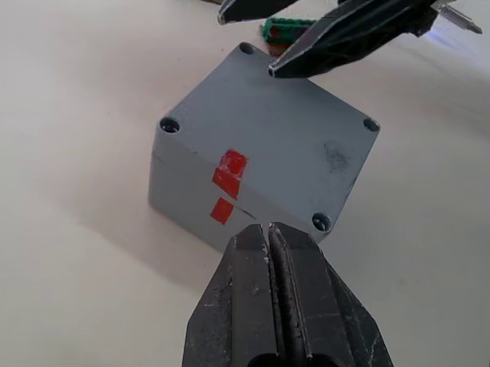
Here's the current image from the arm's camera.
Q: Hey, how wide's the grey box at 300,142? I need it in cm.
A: 7.6 cm
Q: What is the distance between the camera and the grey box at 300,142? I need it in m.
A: 0.162 m
